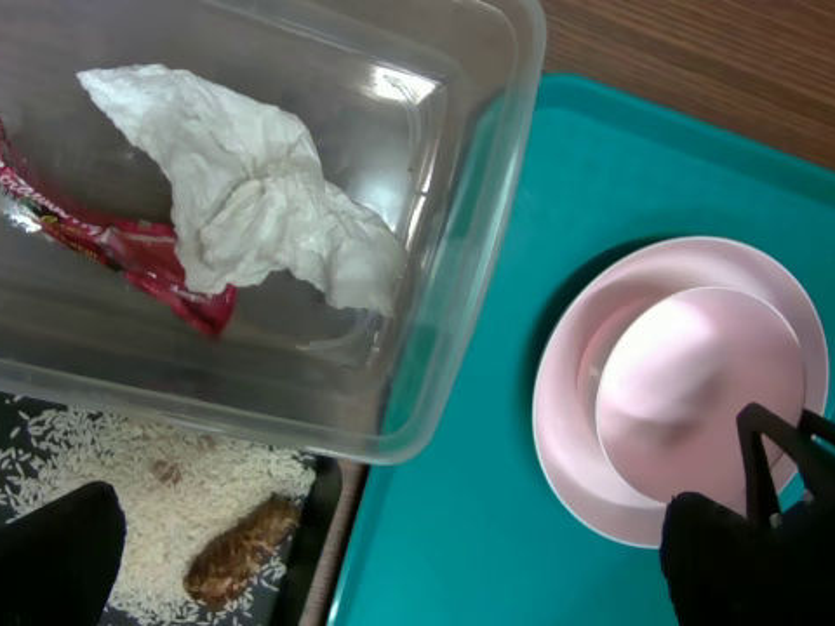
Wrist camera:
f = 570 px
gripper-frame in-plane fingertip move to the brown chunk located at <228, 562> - 88 mm to the left; 179 mm down
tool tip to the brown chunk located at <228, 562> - 244 mm
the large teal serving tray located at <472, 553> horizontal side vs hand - Right
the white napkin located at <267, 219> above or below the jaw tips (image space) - Above
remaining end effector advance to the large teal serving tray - 175 mm
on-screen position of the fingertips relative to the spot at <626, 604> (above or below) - Above
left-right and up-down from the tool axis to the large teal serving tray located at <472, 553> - 48 mm to the right; 212 mm down
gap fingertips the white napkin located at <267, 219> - 197 mm
